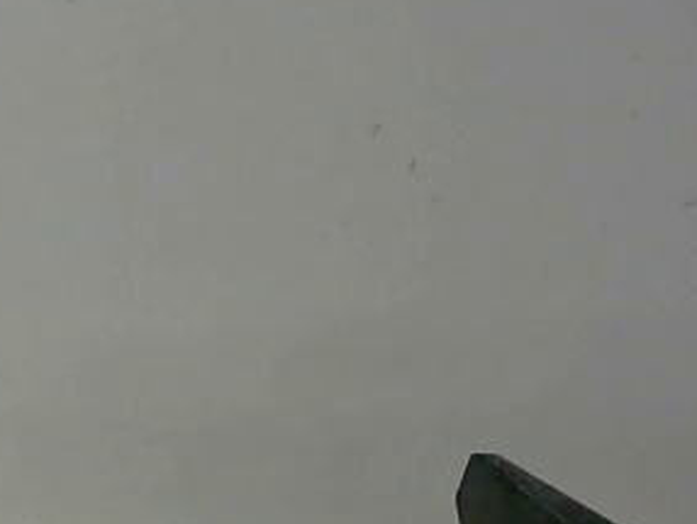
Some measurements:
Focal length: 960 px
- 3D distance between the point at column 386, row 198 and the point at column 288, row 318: 90 mm
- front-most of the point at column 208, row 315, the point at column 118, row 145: the point at column 208, row 315
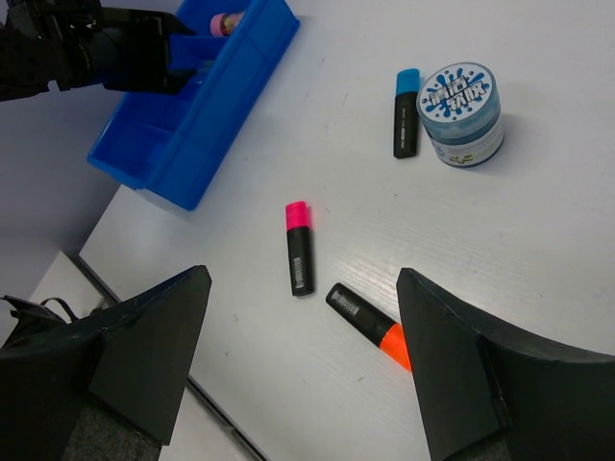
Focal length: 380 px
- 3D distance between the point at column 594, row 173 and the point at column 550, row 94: 90 mm
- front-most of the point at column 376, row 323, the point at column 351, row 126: the point at column 376, row 323
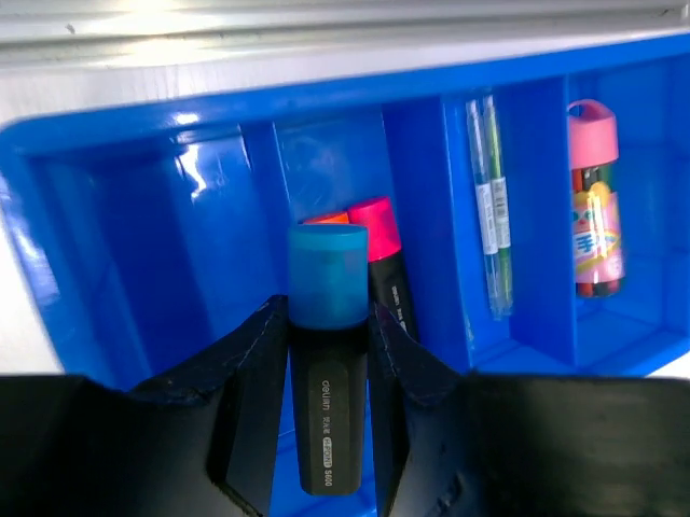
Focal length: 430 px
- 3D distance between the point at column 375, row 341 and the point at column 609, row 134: 249 mm
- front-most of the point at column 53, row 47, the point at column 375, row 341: the point at column 375, row 341
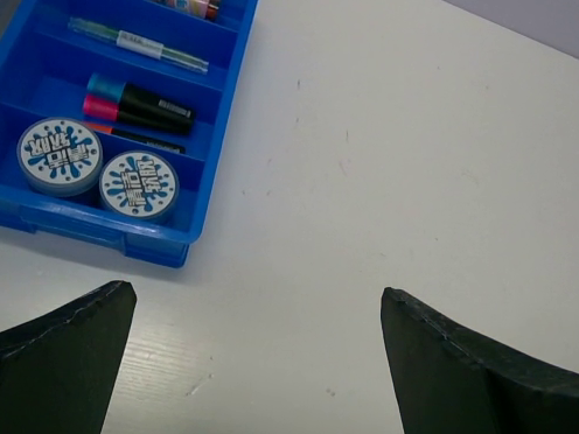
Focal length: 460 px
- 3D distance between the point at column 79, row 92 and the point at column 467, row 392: 480 mm
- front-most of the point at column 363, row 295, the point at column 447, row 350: the point at column 447, row 350
